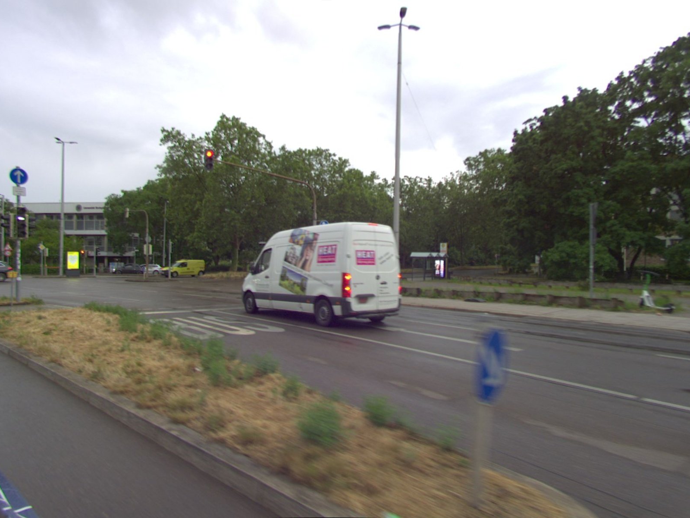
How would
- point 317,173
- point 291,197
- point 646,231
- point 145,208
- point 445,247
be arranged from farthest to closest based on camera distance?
point 145,208 > point 317,173 > point 445,247 > point 291,197 > point 646,231

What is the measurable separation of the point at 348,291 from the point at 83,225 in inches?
2975

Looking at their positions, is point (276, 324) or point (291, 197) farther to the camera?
point (291, 197)

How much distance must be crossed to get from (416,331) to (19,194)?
15.0 m

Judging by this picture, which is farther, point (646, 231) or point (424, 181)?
point (424, 181)

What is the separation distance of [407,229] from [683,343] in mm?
56032

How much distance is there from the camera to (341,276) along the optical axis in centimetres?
1026

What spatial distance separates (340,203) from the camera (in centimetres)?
4793

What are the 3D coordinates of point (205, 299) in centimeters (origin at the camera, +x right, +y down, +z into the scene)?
(-688, 196, 2101)

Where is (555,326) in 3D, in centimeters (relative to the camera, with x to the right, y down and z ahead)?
(565, 175, 1181)

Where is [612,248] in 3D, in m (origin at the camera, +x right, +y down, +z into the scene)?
(18.46, -0.72, 30.44)

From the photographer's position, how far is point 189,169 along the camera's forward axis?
4195cm

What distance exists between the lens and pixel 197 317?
43.3ft

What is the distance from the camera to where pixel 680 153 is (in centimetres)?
3213

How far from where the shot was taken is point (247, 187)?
37598 mm

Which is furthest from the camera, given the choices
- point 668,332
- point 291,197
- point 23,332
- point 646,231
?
point 291,197

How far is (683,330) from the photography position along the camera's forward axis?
400 inches

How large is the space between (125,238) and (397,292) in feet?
197

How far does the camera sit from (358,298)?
10.2 m

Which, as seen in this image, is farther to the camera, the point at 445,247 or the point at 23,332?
the point at 445,247

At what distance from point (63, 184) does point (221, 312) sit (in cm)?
3756

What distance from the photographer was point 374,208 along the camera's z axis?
51952mm

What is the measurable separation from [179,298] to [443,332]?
52.0 feet
